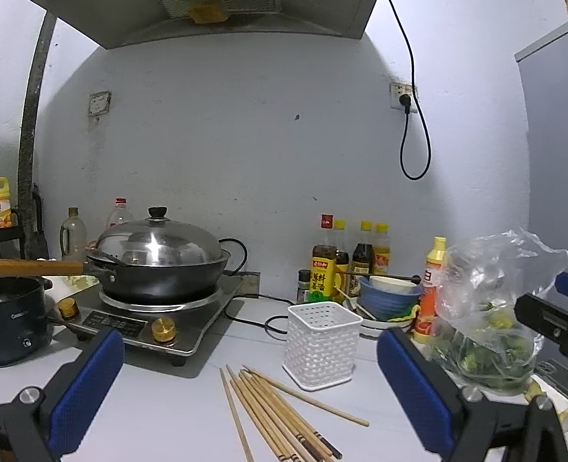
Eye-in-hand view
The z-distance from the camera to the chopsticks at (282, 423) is 34.9 centimeters.
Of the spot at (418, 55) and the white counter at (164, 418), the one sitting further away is the spot at (418, 55).
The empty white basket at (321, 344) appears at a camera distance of 42.4 centimeters.
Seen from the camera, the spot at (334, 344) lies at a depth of 43.6 centimeters.
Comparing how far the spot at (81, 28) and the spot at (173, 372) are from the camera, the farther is the spot at (81, 28).
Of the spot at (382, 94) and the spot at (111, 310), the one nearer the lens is the spot at (111, 310).
